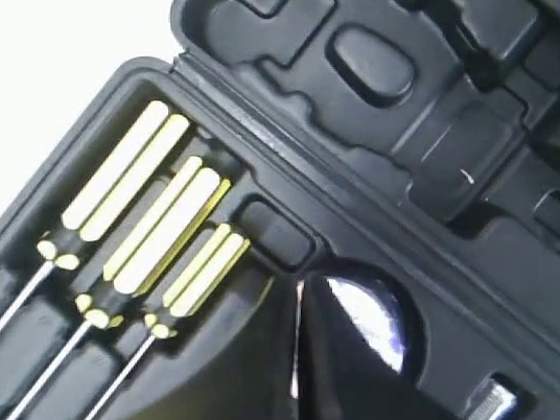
the spot at (241,386) further from lens than the spot at (354,297)
True or false? false
Depth reading at the spot at (133,200)? Give it in mm. 212mm
Judging from the image, how far is the spot at (124,140) from the spot at (241,386)? Give it in mm. 145mm
Tell me the distance from the viewpoint to the spot at (475,207). Give it in mm. 199mm
Depth to the spot at (430,78), please. Give it in mm. 194mm
What's the camera's distance to the spot at (124,140)? Give it in mm. 197mm
